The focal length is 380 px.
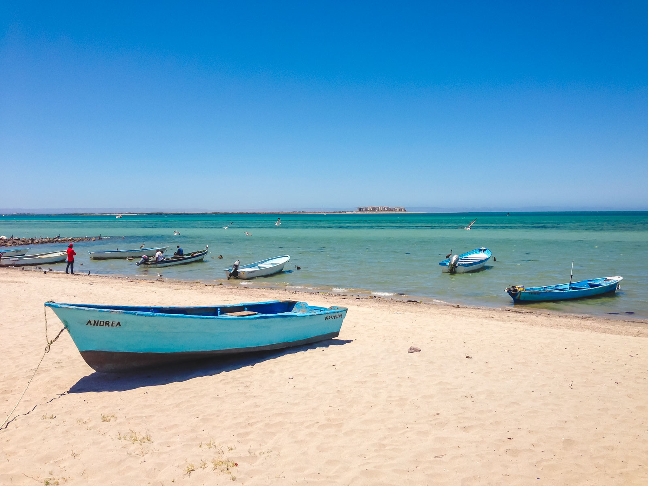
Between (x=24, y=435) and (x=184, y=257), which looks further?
(x=184, y=257)

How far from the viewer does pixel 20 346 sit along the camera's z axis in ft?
29.1

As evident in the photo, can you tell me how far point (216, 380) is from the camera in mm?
7547

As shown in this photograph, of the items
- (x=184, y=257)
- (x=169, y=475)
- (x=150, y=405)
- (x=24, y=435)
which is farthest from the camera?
(x=184, y=257)

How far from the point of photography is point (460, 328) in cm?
1138

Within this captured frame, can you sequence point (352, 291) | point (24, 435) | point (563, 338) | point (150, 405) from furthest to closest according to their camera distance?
point (352, 291) → point (563, 338) → point (150, 405) → point (24, 435)

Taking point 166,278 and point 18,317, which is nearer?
point 18,317

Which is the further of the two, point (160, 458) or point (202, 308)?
point (202, 308)

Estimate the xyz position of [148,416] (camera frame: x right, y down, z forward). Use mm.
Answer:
(-2812, 2767, 6039)

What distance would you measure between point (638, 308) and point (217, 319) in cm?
1716

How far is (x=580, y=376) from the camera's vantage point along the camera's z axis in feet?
25.4

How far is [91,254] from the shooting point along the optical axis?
30.9 metres

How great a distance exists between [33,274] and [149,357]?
64.7ft

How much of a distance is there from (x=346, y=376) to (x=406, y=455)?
276 centimetres

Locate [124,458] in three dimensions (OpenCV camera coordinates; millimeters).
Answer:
(-2576, 2786, 4891)

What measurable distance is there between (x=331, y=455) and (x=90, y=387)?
493 centimetres

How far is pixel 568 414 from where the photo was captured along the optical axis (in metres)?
6.15

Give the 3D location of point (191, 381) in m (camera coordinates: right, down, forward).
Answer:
(-2.61, 2.73, 7.47)

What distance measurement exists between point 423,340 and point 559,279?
15555 millimetres

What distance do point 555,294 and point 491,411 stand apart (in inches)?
506

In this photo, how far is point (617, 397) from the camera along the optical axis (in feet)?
22.1

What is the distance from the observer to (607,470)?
4.75m

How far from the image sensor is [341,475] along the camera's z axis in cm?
461
